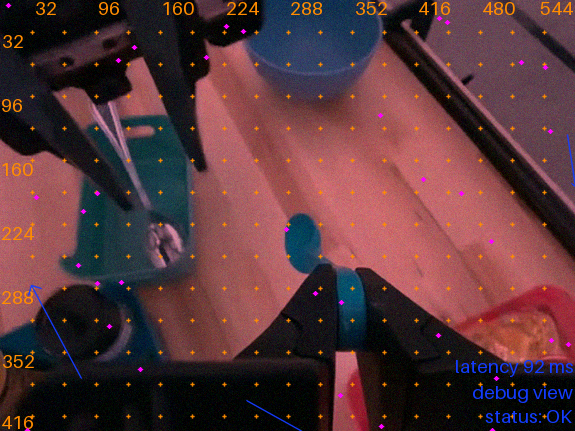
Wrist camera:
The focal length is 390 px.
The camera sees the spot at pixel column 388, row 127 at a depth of 435 mm.
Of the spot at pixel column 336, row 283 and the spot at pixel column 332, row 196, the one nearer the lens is the spot at pixel column 336, row 283.
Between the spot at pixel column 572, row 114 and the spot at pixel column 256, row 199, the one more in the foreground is the spot at pixel column 256, row 199.
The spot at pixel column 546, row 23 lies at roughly 1815 mm from the camera.
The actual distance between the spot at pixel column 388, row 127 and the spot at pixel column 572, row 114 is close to 1600 mm.
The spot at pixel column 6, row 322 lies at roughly 346 mm from the camera.
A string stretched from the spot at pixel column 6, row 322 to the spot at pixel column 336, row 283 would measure 367 mm.
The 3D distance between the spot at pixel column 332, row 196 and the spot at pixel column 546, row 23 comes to 2082 mm.
